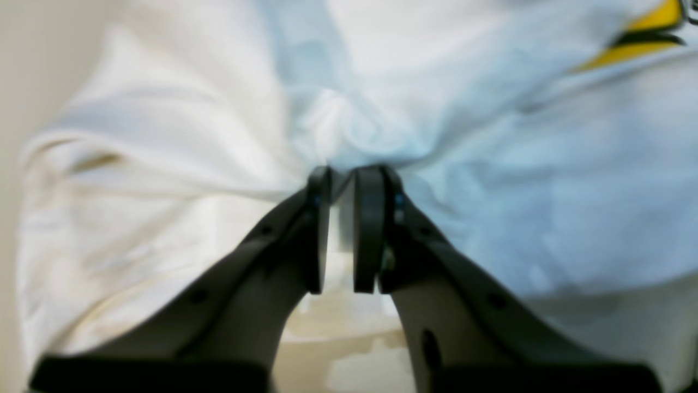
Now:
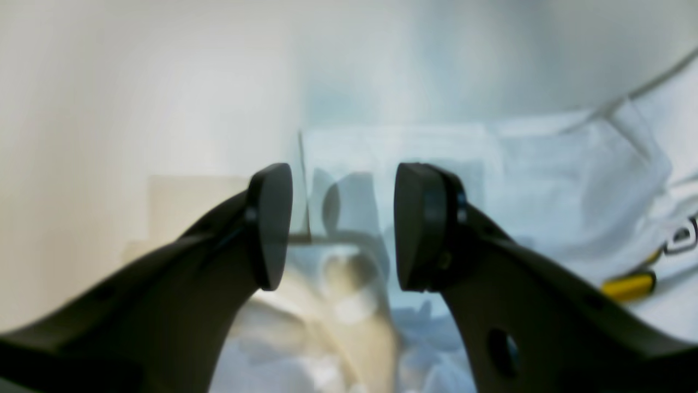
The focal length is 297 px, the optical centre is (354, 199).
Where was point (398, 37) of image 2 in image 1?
out of view
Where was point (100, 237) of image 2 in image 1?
[19, 33]
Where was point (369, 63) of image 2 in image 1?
out of view
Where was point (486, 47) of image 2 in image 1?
out of view
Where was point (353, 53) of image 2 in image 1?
out of view
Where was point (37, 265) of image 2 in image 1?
out of view
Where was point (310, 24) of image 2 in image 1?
out of view
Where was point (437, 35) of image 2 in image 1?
out of view
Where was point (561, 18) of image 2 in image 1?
out of view
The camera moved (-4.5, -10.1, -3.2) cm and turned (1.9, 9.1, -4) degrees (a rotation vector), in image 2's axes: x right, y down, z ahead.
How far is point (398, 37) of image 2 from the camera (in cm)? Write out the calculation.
Same point in image 1: out of view, so can't triangulate
Depth ≈ 13.9 cm
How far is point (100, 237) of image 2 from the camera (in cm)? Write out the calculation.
Same point in image 1: (19, 33)
Lens distortion: too large to triangulate
Depth ≈ 14.1 cm
